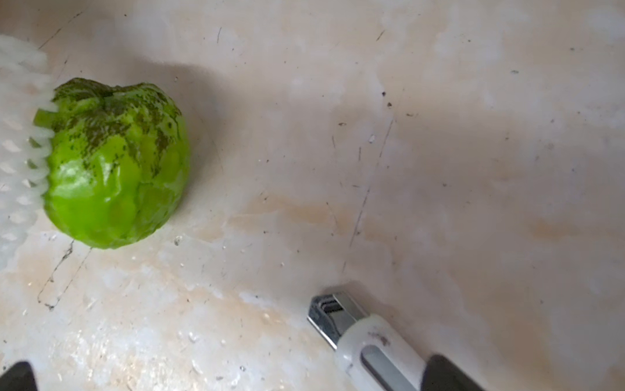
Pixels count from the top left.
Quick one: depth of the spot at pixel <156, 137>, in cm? 14.7 centimetres
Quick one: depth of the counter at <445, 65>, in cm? 19.5 centimetres
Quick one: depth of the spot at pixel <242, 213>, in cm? 19.3 centimetres
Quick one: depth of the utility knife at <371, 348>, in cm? 17.6 centimetres
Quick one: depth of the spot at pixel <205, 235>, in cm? 19.3 centimetres
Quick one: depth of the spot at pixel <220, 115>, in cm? 19.7 centimetres
